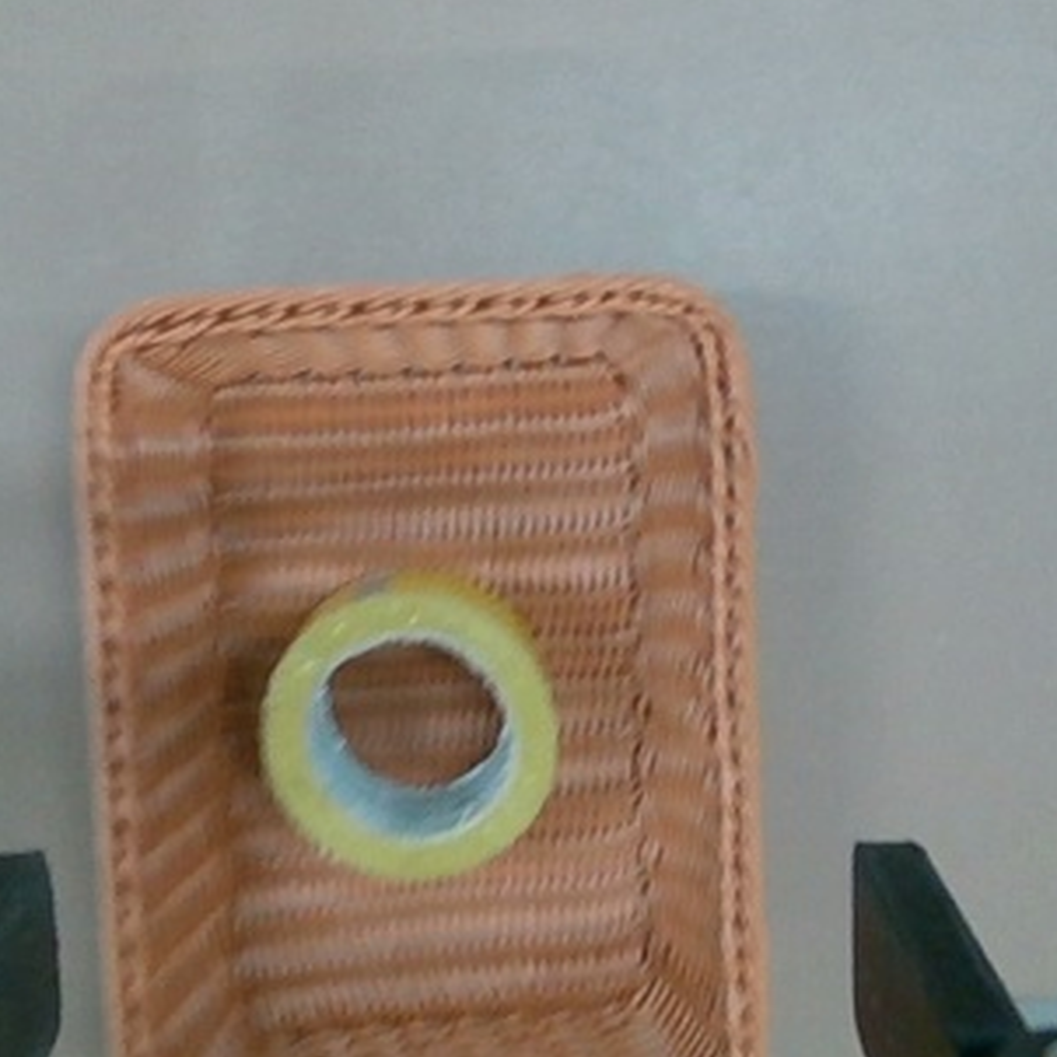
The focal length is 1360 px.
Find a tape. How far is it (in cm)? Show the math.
Position in the image: (390, 827)
Endpoints: (409, 572), (409, 876)
Apparent span = 876 - 572 = 304 px
Real span ~ 11.5 cm
Depth = focal length * real span / apparent span = 1360 * 11.5 / 304 = 51.4 cm
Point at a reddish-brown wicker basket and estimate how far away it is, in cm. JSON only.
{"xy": [540, 1016], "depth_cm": 56.4}
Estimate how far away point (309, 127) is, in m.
0.55
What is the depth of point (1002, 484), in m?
0.56
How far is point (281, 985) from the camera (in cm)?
56.1
